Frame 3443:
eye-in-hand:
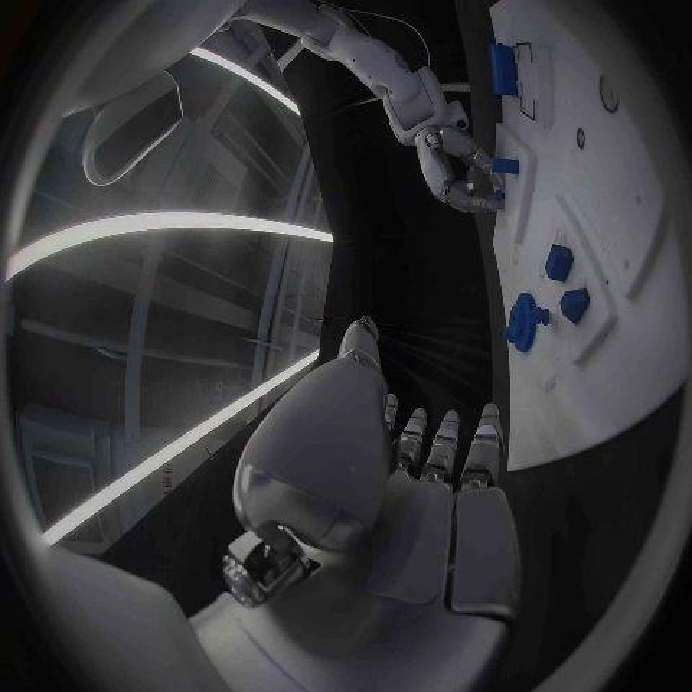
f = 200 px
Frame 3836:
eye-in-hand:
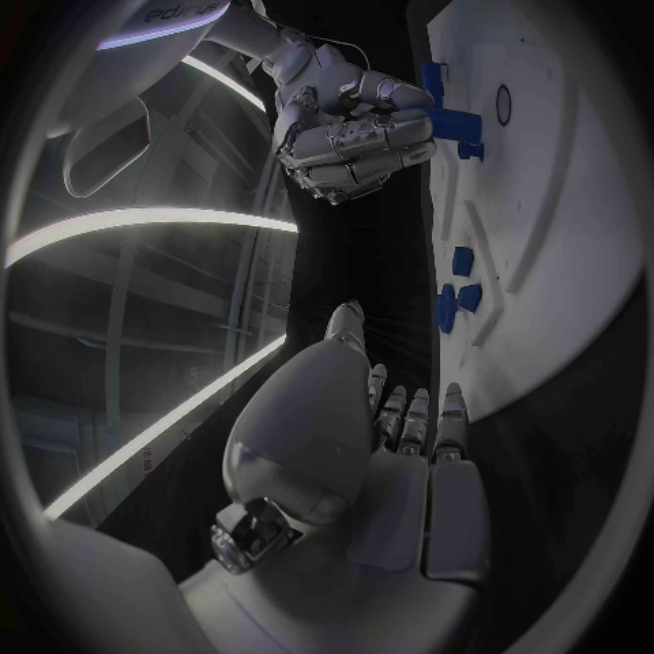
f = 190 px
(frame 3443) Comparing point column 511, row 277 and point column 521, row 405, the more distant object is point column 511, row 277.
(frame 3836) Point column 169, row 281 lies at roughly 152.6cm from the camera.
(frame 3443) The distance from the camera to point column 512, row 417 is 18.5cm.
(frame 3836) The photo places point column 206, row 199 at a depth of 190.6cm.
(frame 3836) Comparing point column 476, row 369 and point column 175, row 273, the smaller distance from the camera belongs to point column 476, row 369.
